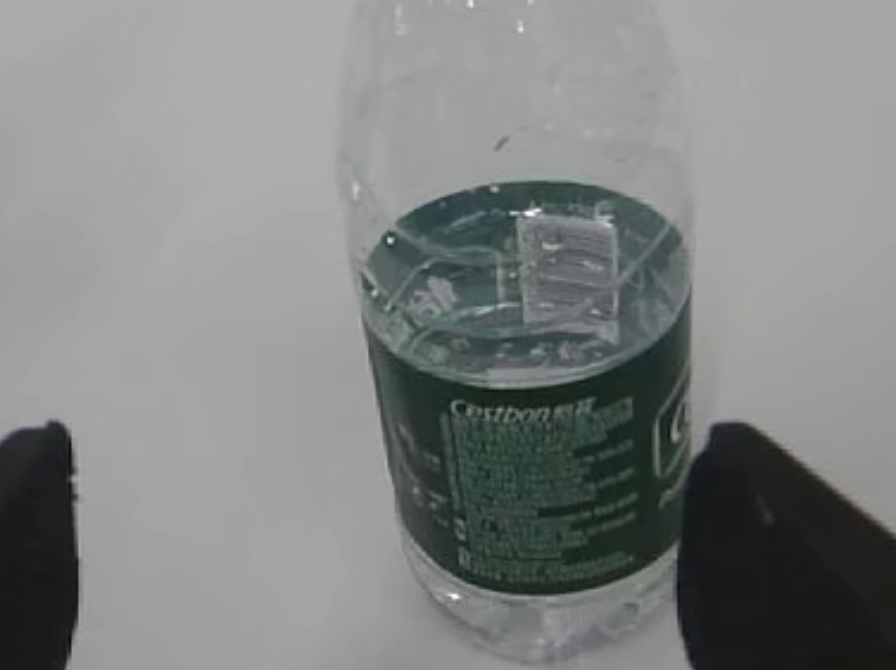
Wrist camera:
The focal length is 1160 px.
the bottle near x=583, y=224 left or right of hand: right
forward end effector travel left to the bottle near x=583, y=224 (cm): 6.5
